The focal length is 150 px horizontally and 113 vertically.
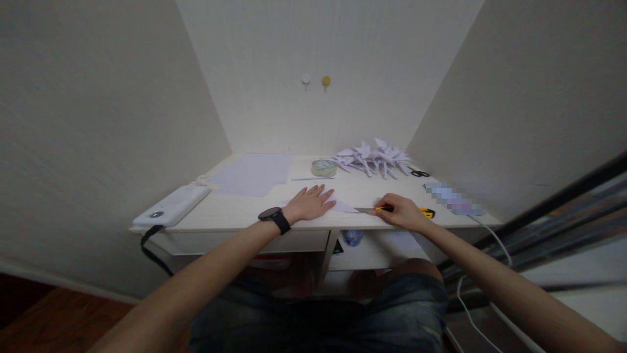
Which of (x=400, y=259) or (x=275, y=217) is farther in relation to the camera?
(x=400, y=259)

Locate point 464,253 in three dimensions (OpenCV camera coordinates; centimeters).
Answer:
(24.3, 16.9, 25.9)

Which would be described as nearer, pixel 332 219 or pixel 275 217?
pixel 275 217

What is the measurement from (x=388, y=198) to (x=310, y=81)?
0.559m

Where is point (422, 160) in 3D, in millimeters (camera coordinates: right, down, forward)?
(404, -89, 611)

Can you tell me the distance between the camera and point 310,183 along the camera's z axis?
48.6 cm

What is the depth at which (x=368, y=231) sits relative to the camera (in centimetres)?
62.5

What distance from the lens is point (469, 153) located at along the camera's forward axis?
464mm

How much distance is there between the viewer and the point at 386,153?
1.900 ft

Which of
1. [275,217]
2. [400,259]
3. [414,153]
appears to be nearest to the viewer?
[275,217]

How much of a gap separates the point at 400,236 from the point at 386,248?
9.3 cm

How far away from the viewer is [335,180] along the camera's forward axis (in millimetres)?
507

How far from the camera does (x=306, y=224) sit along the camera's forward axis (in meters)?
0.338

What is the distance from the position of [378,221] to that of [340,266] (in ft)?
1.113

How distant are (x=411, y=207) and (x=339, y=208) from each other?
15.5 centimetres

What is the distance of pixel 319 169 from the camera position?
513mm

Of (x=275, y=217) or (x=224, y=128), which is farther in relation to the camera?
(x=224, y=128)

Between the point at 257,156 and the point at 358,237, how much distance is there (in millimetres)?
597

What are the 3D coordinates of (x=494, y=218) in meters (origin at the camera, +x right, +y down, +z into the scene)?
(0.412, 0.131, 0.366)

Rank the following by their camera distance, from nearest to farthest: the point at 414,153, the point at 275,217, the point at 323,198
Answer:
the point at 275,217 < the point at 323,198 < the point at 414,153

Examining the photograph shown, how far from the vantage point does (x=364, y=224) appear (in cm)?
34.5

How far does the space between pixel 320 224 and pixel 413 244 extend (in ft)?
1.606

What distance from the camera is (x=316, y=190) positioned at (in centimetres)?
43.8
